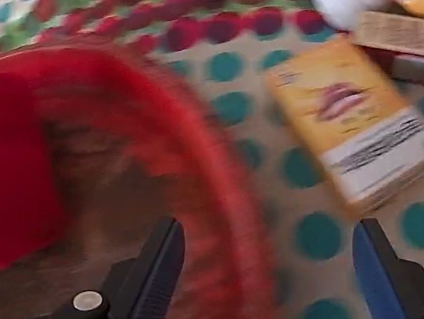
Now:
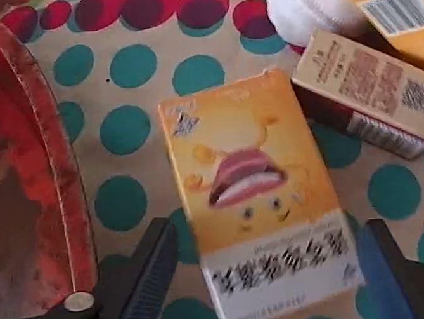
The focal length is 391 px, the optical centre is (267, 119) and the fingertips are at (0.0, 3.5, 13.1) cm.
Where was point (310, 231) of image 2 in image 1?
[394, 121]
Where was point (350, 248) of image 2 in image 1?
out of view
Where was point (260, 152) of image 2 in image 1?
[345, 83]
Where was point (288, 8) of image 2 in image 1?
[334, 2]
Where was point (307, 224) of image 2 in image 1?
[391, 118]
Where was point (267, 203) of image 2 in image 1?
[360, 111]
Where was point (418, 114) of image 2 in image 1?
out of view
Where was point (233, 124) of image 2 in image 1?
[320, 71]
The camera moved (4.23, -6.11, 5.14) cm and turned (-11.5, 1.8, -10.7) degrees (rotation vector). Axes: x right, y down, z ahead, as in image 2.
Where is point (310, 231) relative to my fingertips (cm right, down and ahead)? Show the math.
Match in image 1: (394, 121)
Lens distortion: small
Corrected for the turn = (394, 121) rotated by (11.5, -1.8, 10.7) degrees = (387, 65)
Shift in y = 65 − 231 = -166 px
Pixels from centre = 65 − 119 = -54 px
Depth = (focal length × move down − pixels from centre × move ahead) ÷ shift = (391 × (-6.11) − (-54) × 5.14) ÷ (-166) = (-2389.01 − (-277.56)) ÷ (-166) = -2111.45 ÷ (-166) = 12.7 cm
Right of the camera = (x − centre x) × depth ÷ focal length = (310 − 267) × 12.7 ÷ 391 = 1.4 cm
Down from the camera = (y − centre y) × depth ÷ focal length = (231 − 119) × 12.7 ÷ 391 = 3.6 cm
From the fingertips = (right, down, depth) − fingertips = (1.4, 3.6, 12.7) − (0.0, 3.5, 13.1) = (1.4, 0.1, -0.4) cm
Between the fingers? yes
